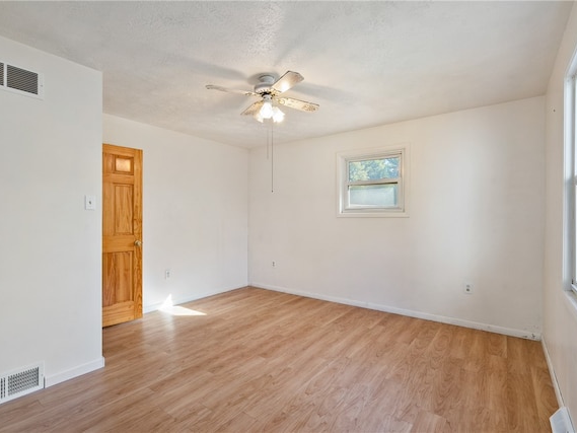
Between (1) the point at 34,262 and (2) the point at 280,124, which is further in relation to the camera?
(2) the point at 280,124

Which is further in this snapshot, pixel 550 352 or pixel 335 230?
pixel 335 230

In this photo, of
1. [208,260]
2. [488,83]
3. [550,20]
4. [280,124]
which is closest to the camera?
[550,20]

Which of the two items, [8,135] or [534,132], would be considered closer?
[8,135]

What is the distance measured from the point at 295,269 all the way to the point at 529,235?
10.1 ft

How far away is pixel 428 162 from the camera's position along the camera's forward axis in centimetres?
356

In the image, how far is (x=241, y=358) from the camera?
2.67m

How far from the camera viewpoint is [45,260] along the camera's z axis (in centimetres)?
223

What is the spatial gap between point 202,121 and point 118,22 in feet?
6.24

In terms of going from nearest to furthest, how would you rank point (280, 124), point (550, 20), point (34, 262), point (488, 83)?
point (550, 20), point (34, 262), point (488, 83), point (280, 124)

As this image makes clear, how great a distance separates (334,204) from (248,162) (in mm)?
1942

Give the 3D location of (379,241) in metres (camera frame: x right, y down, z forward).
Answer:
(1.23, 0.34, 3.96)

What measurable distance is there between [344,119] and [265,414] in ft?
10.4

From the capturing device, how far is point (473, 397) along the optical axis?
2048 mm

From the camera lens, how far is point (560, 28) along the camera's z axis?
185 cm

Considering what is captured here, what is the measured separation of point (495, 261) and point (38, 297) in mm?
4170

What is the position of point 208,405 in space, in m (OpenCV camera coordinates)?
(-0.54, 1.28, 2.02)

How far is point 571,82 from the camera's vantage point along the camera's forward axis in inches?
72.4

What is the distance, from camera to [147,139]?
3.95 m

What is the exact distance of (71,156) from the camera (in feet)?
7.76

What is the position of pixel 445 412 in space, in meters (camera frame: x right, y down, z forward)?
(1.02, 1.27, 1.90)

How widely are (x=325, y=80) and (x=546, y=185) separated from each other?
2.35 meters

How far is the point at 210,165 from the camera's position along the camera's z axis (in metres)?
4.76
